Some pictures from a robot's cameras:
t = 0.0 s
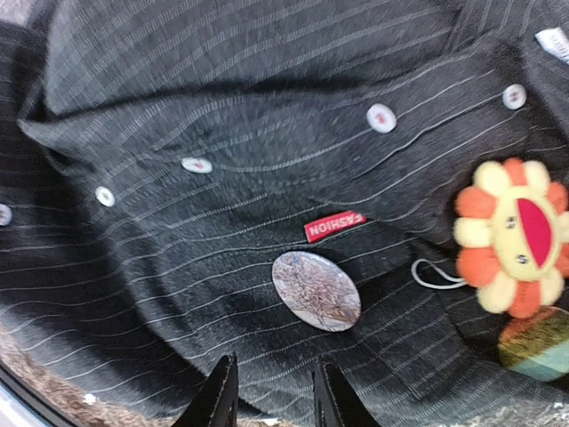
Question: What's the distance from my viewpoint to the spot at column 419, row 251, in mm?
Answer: 116 mm

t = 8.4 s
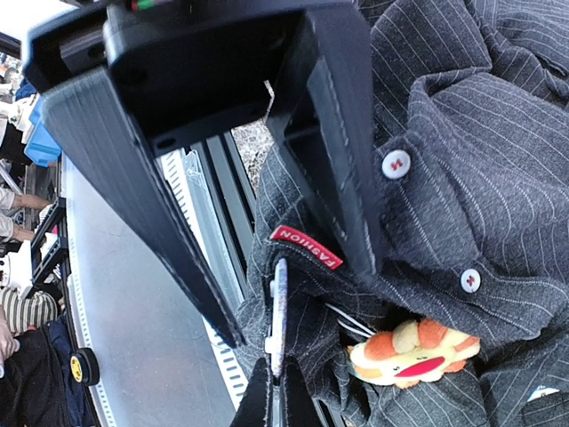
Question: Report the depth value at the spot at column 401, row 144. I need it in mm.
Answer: 114 mm

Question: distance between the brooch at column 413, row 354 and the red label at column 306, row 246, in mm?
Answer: 85 mm

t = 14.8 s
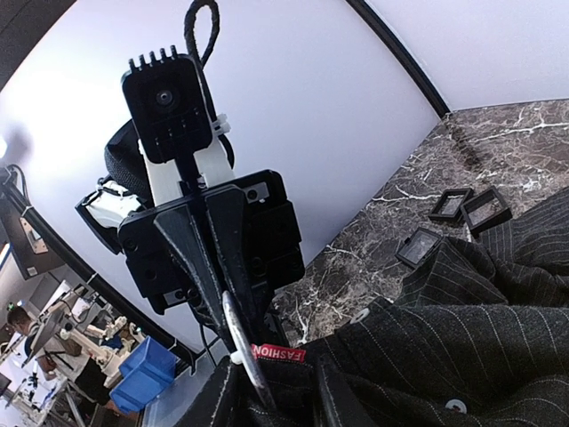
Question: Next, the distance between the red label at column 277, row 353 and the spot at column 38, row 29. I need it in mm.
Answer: 911 mm

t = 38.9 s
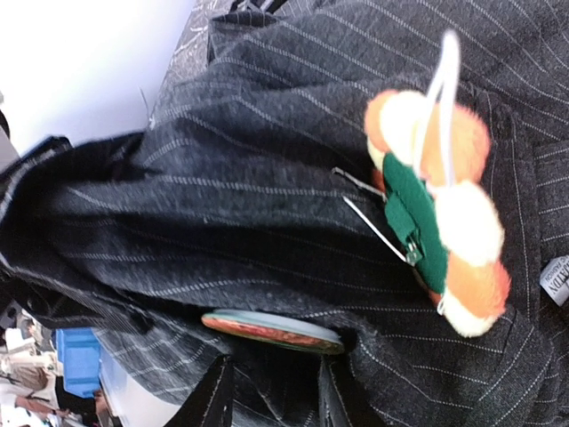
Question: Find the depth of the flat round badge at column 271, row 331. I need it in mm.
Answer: 80 mm

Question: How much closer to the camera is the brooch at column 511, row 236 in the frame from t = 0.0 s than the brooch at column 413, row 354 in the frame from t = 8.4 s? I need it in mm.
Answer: 34 mm

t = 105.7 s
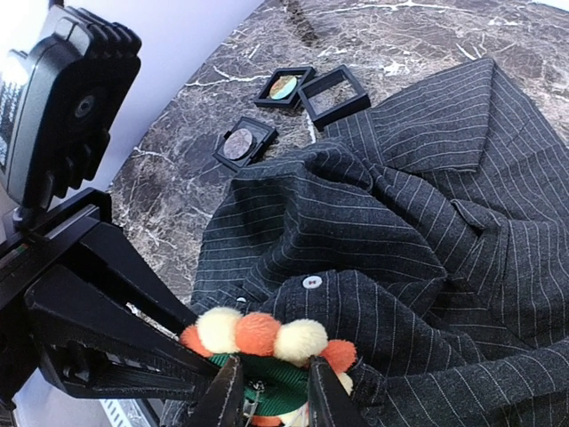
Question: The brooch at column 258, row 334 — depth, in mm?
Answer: 87 mm

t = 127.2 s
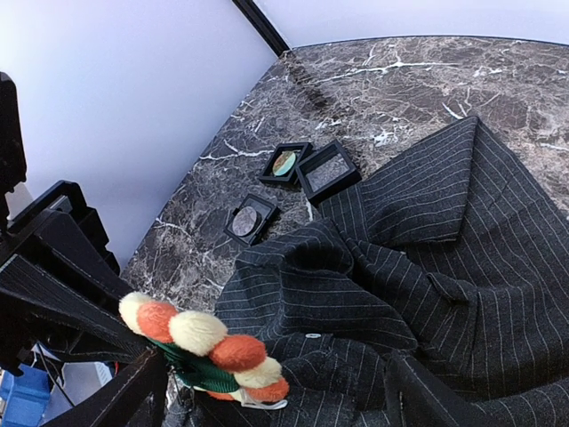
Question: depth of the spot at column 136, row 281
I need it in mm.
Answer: 542 mm

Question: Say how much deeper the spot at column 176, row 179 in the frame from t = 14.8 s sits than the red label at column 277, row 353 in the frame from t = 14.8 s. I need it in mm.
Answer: 78 mm

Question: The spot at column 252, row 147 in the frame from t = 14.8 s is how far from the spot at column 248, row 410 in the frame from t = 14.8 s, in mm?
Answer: 660 mm

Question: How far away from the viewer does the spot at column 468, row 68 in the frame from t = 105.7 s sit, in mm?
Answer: 257 mm

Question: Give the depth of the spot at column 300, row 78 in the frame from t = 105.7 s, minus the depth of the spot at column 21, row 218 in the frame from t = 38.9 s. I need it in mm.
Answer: 308 mm

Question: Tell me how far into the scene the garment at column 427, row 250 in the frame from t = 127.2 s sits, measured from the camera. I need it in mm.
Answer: 259 mm

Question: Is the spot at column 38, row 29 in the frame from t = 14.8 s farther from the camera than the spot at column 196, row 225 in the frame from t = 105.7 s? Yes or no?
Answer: yes

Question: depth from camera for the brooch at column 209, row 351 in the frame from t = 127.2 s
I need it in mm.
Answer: 87 mm

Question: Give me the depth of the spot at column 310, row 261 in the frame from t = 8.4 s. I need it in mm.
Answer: 109 mm

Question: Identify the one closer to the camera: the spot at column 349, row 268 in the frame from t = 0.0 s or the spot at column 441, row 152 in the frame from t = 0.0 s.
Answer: the spot at column 441, row 152 in the frame from t = 0.0 s

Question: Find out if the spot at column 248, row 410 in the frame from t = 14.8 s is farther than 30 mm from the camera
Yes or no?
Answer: yes

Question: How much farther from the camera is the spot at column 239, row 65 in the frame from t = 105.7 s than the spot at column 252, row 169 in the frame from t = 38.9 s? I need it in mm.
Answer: 398 mm

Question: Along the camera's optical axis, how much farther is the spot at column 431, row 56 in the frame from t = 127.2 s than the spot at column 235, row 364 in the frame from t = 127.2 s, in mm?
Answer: 300 mm

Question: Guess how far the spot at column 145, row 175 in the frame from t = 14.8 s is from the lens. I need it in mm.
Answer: 208 mm

